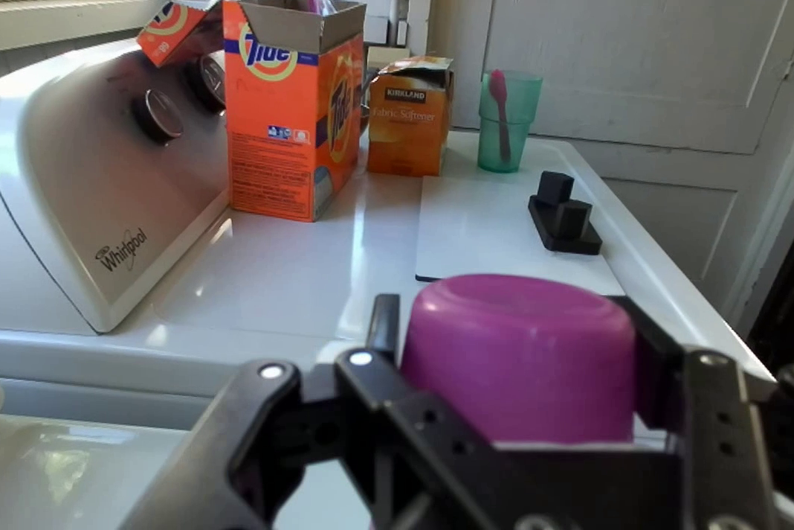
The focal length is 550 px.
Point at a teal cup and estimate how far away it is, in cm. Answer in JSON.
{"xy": [507, 115], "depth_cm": 80.7}
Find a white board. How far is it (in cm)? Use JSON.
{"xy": [477, 238], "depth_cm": 60.6}
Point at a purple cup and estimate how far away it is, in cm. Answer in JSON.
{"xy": [520, 345], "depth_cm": 12.2}
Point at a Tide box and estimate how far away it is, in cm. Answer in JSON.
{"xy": [292, 47], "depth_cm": 53.0}
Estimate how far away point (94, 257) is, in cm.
40.0
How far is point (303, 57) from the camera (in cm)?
53.3
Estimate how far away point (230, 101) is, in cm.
56.8
